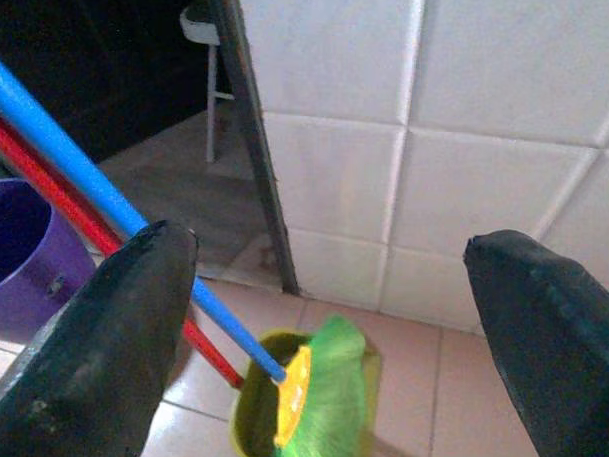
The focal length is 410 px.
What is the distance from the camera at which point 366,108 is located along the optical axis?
0.457 metres

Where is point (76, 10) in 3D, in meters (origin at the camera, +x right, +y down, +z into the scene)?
(-0.524, -0.501, 0.918)

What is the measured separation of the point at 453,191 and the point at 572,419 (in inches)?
19.12

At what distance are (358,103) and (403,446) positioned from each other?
24.15 inches

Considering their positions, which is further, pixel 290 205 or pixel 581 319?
pixel 290 205

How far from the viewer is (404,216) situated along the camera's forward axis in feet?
1.944

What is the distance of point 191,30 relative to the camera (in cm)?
83.1

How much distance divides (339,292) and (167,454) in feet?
1.467

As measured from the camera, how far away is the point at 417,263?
687 mm

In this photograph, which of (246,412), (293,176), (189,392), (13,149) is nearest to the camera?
(13,149)

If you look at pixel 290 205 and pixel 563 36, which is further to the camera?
pixel 290 205

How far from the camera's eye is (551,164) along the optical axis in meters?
0.443

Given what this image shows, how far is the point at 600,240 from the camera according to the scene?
511 mm

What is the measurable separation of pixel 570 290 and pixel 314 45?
1.312ft

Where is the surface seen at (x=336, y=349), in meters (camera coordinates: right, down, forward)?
(0.061, 0.232, 0.783)

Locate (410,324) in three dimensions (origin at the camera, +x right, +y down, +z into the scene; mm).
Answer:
(222, 202, 858)

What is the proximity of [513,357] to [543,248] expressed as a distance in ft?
0.073

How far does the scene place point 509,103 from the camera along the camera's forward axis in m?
0.401

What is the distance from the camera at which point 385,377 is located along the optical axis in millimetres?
803

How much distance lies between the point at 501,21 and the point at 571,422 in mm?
367

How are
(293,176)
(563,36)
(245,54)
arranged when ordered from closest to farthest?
(563,36), (245,54), (293,176)

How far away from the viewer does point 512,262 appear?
7.9cm
